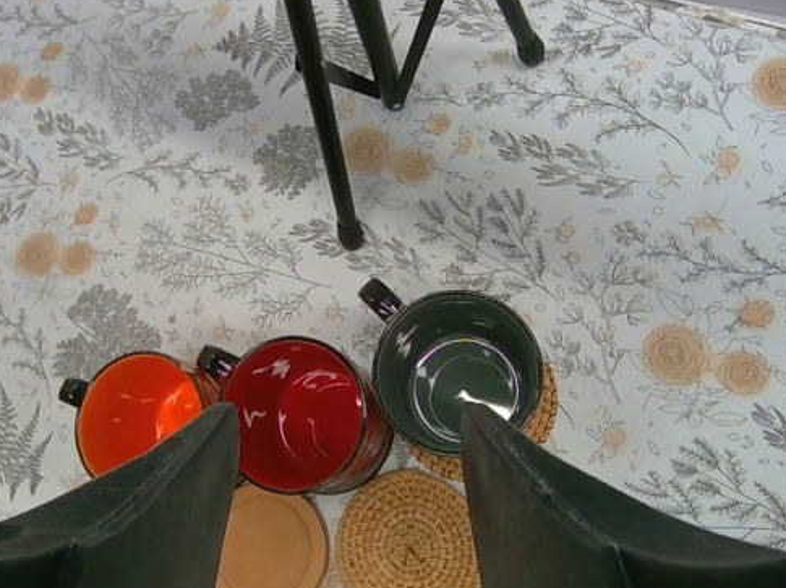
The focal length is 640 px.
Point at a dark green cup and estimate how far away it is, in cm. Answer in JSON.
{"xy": [454, 350], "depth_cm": 40.9}
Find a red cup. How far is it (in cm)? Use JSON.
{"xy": [316, 433], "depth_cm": 43.1}
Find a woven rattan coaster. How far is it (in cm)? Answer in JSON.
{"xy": [407, 558], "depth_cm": 40.9}
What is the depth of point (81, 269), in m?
0.518
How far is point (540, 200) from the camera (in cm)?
44.6
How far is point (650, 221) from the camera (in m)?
0.426
